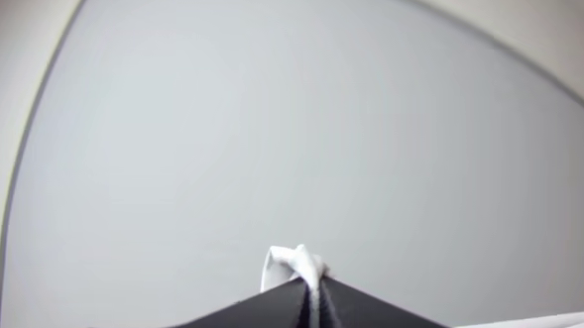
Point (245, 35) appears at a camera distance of 76.0 cm.
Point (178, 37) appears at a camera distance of 75.2 cm.
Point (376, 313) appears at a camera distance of 6.2 cm.
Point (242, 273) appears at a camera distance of 68.5 cm.
